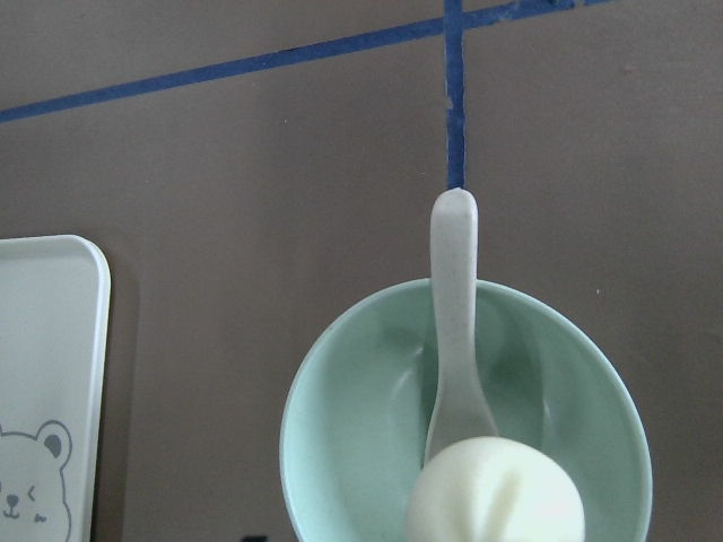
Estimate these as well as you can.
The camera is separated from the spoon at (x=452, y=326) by 9.0 inches.
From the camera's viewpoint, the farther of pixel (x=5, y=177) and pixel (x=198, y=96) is pixel (x=5, y=177).
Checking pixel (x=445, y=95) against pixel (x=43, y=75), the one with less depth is pixel (x=445, y=95).
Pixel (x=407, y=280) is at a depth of 10.4 inches.
